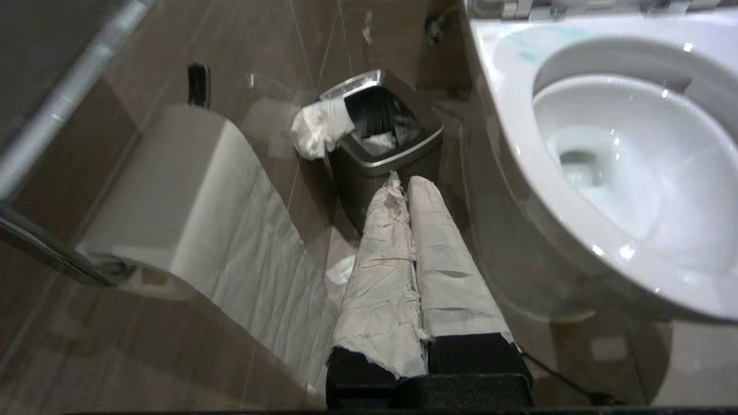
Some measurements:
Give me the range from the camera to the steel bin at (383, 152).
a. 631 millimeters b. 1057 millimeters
a

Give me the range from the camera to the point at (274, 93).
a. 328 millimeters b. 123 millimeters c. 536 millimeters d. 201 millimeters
c

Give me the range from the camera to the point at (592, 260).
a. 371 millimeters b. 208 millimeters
a

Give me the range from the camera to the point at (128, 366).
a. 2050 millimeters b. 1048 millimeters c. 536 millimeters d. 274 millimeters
d

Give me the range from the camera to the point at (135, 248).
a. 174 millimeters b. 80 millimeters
a

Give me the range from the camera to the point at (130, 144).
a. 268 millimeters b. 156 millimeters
a

